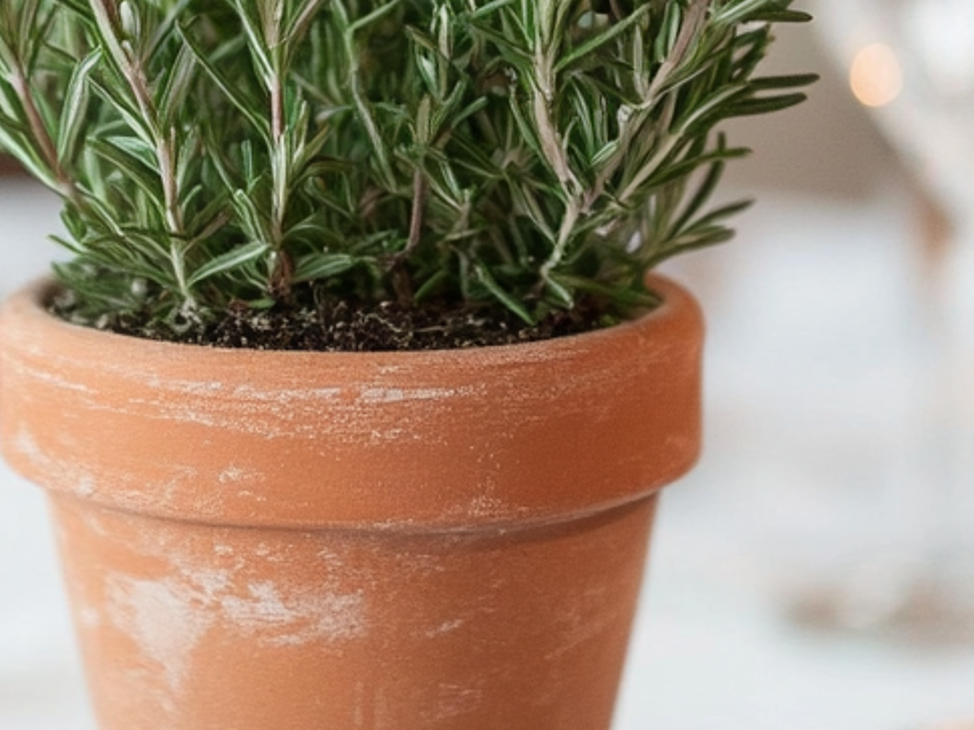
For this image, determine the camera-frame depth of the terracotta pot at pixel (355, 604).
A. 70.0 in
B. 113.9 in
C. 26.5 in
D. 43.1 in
C
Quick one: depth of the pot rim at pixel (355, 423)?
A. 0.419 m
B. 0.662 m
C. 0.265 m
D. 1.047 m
B
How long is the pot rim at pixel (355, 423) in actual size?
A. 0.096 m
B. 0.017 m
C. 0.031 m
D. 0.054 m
A
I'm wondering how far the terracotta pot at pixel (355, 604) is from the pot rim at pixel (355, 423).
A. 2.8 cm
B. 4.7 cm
A
